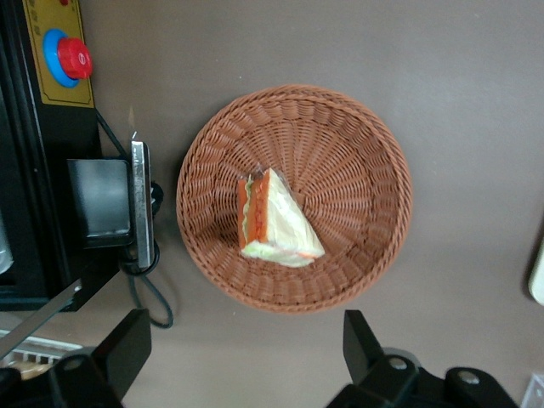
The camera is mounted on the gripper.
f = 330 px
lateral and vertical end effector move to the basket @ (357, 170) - Right 12.4 cm, then up 5.6 cm
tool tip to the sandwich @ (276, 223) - 20.2 cm
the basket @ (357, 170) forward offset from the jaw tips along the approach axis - 28.5 cm
